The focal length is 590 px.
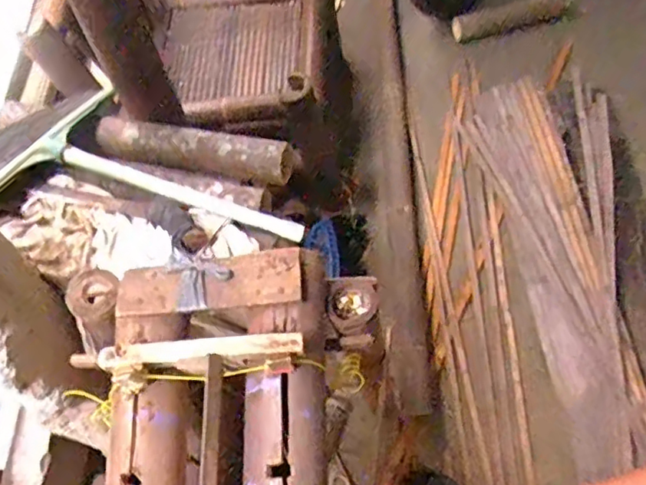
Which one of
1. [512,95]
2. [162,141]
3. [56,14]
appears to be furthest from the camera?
[512,95]

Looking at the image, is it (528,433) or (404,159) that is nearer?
(528,433)

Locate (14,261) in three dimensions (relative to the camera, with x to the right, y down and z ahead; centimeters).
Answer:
(-38.6, 2.4, 73.5)

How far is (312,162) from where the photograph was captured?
157.9 centimetres

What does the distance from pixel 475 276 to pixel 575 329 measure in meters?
0.29

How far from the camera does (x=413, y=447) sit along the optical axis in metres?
1.36

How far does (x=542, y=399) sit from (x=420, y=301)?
37.9 cm

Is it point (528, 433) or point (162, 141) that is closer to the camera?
point (162, 141)

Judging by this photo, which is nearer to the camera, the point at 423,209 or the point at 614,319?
the point at 614,319

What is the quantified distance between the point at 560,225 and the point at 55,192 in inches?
46.78

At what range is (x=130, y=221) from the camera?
843mm

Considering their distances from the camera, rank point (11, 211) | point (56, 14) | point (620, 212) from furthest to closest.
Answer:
point (620, 212) > point (56, 14) > point (11, 211)

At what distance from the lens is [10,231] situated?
806 mm

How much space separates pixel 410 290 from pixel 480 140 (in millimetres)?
485

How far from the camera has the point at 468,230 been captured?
1632 mm

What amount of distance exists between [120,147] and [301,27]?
71.8cm

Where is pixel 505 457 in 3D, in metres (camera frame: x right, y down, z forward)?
(0.427, 0.505, 1.376)

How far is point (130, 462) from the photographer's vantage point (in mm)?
514

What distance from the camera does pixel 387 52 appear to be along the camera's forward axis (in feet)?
6.19

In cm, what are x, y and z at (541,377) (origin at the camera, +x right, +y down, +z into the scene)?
(52.6, 32.6, 141.3)

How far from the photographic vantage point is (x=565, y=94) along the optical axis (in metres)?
1.70

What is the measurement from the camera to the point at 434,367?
142.9 cm

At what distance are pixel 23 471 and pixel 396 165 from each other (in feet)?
3.81
